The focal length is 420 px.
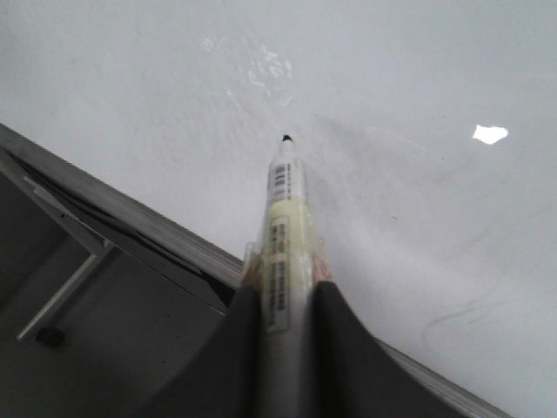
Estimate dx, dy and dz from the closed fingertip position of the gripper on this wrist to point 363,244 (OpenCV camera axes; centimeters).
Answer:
(4.3, -0.8, 11.0)

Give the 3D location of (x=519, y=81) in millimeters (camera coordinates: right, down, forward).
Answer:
(97, -48, 176)

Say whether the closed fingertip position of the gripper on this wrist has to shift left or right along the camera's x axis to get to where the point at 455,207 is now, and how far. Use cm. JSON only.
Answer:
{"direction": "right", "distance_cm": 8.0}

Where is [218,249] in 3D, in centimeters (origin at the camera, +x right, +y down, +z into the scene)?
(-4.2, 3.3, 28.0)

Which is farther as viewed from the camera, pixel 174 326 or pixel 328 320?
pixel 174 326

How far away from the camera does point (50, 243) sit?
1.296m

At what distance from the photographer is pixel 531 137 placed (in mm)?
178

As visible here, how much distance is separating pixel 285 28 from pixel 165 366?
1.044m

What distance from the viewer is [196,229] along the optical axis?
0.939ft

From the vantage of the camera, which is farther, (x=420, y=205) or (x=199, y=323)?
(x=199, y=323)

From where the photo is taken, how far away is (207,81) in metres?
0.255

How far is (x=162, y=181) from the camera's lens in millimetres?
293

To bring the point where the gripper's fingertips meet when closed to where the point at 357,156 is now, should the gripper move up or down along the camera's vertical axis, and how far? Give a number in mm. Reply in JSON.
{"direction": "up", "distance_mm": 54}

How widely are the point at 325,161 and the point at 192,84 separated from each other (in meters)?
0.099

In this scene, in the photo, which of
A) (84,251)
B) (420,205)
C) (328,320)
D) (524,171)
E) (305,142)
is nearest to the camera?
(328,320)

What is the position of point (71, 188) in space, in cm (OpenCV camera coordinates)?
(-16.5, -0.9, 33.8)

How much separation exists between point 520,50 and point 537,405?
15.9cm

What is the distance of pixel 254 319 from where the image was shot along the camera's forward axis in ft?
0.313

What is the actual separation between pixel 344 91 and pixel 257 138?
59mm

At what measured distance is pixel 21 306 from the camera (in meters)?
1.233

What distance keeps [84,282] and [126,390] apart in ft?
1.129

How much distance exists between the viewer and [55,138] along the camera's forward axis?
342 mm

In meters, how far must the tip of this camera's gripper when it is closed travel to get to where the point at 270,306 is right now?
0.017

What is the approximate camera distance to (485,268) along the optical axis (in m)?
0.198

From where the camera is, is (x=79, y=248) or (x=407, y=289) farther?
(x=79, y=248)

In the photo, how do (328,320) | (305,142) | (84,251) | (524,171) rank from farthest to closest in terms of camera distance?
1. (84,251)
2. (305,142)
3. (524,171)
4. (328,320)

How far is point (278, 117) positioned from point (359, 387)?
0.184 m
